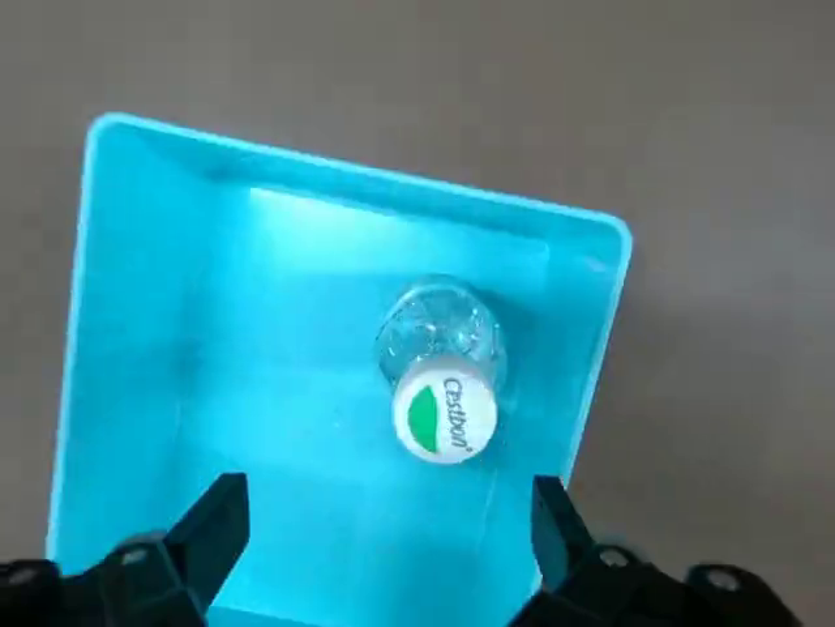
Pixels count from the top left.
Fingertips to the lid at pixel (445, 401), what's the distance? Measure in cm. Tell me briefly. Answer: Estimated at 3.2 centimetres.
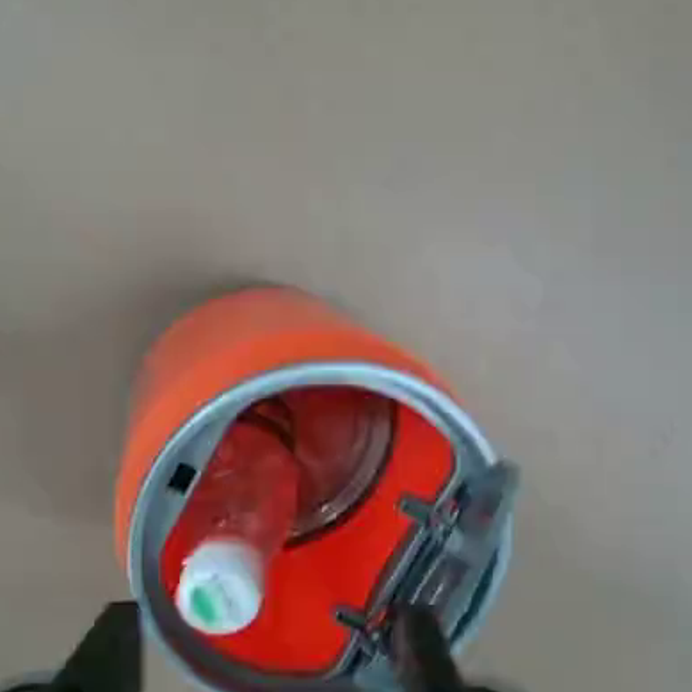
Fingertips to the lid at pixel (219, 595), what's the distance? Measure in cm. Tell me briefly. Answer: Estimated at 10.3 centimetres.
